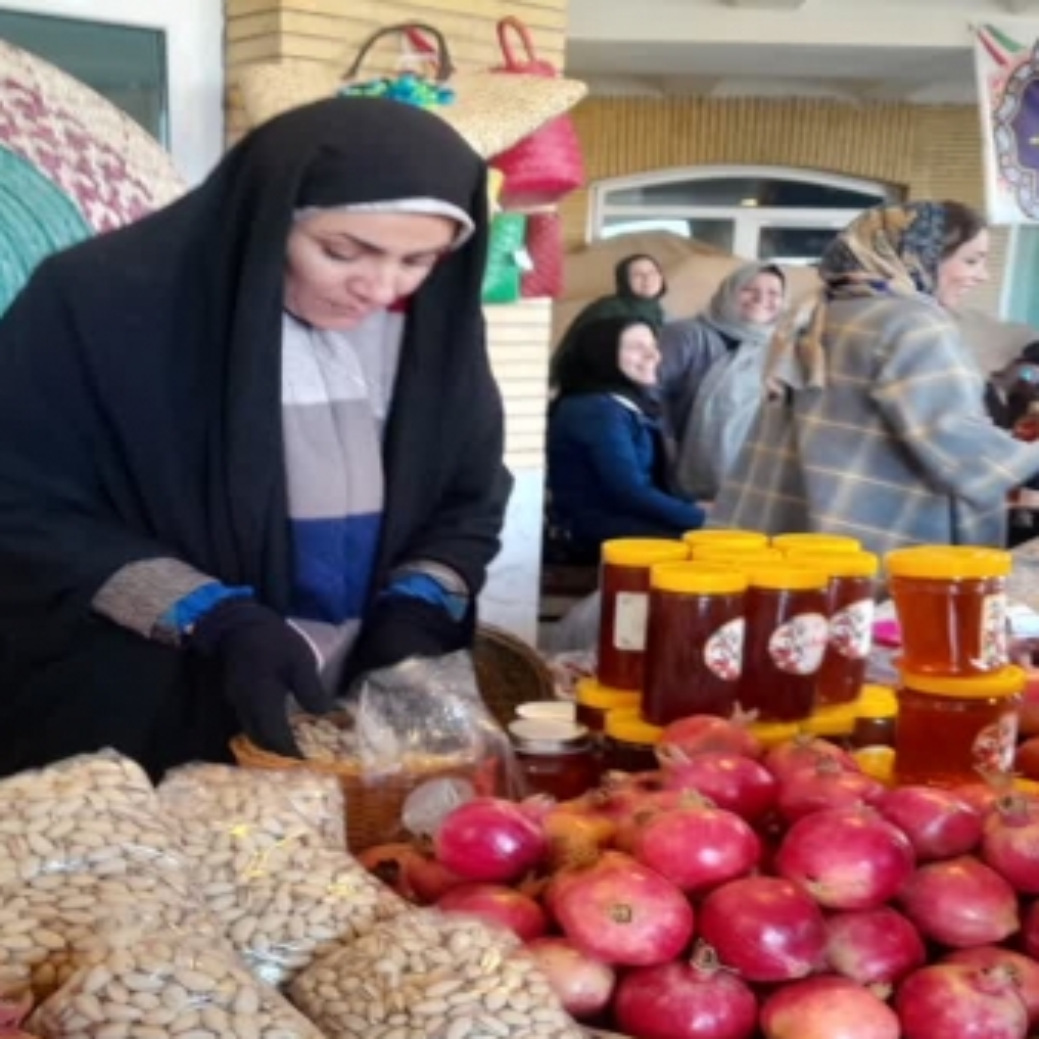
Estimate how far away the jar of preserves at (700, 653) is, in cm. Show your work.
Edges: (697, 561), (686, 718)
Physical size: about 15.1 cm
Size in the image = sqrt((697 - 686)^2 + (718 - 561)^2) = 157 px
Focal length: about 1340 px
Distance from the camera = focal length * physical size / size in the image = 1340 * 15.1 / 157 = 128.9 cm
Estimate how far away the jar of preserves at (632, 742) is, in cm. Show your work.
Edges: (636, 704), (635, 771)
Physical size: about 6.7 cm
Size in the image = sqrt((636 - 635)^2 + (771 - 704)^2) = 67 px
Distance from the camera = focal length * physical size / size in the image = 1340 * 6.7 / 67 = 134.0 cm
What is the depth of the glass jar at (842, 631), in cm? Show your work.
Edges: (822, 551), (850, 703)
Physical size: about 16.1 cm
Size in the image = sqrt((850 - 822)^2 + (703 - 551)^2) = 155 px
Distance from the camera = focal length * physical size / size in the image = 1340 * 16.1 / 155 = 139.2 cm
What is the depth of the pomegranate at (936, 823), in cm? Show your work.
Edges: (879, 812), (981, 812)
Physical size: about 7.9 cm
Size in the image = 981 - 879 = 102 px
Distance from the camera = focal length * physical size / size in the image = 1340 * 7.9 / 102 = 103.8 cm
